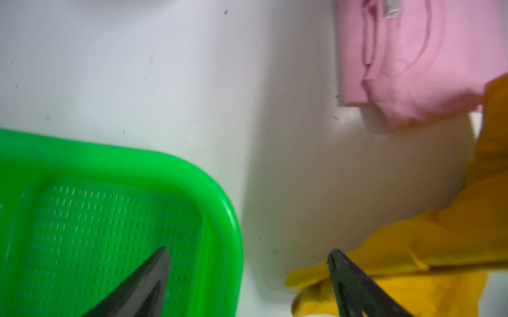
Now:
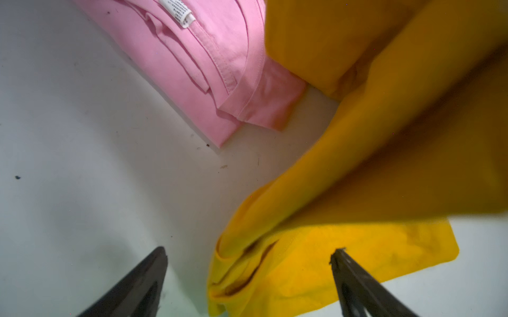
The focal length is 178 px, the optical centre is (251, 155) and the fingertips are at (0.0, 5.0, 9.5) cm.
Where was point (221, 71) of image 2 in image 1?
[386, 60]
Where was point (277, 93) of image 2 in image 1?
[410, 106]
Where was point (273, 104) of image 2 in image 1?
[401, 108]
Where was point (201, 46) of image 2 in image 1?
[385, 36]
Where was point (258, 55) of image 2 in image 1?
[415, 73]
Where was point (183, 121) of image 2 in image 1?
[337, 68]
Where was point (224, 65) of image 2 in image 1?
[391, 59]
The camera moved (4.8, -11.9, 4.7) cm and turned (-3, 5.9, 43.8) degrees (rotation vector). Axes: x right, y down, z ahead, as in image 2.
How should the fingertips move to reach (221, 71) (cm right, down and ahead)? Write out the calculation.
Same point in image 1: (386, 60)
Lens distortion: small
Corrected for the turn = (386, 60) rotated by (3, -5.9, -43.8) degrees = (262, -8)
Disparity in y = -8 - 71 = -79 px
Pixels from centre = -8 - 155 = -163 px
Depth = (focal length * move down - pixels from centre * move ahead) / disparity = (178 * (-11.9) - (-163) * 4.7) / (-79) = (-2118.2 - (-766.1)) / (-79) = -1352.1 / (-79) = 17.1 cm
Right of the camera ~ -2.9 cm
Down from the camera ~ -7.6 cm
Offset = (right, down, depth) - fingertips = (-2.9, -7.6, 17.1) - (0.0, 5.0, 9.5) = (-2.9, -12.6, 7.6) cm
Would closing now pinch that exact spot? no
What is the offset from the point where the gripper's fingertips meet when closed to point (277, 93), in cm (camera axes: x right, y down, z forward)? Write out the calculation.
Same point in image 1: (410, 106)
Lens distortion: small
Corrected for the turn = (410, 106) rotated by (3, -5.9, -43.8) degrees = (309, 13)
Disparity in y = 13 - 93 = -80 px
Pixels from centre = 13 - 155 = -142 px
Depth = (focal length * move down - pixels from centre * move ahead) / disparity = (178 * (-11.9) - (-142) * 4.7) / (-80) = (-2118.2 - (-667.4)) / (-80) = -1450.8 / (-80) = 18.1 cm
Right of the camera ~ 2.7 cm
Down from the camera ~ -5.9 cm
Offset = (right, down, depth) - fingertips = (2.7, -5.9, 18.1) - (0.0, 5.0, 9.5) = (2.7, -10.9, 8.6) cm
Would closing now pinch that exact spot? no
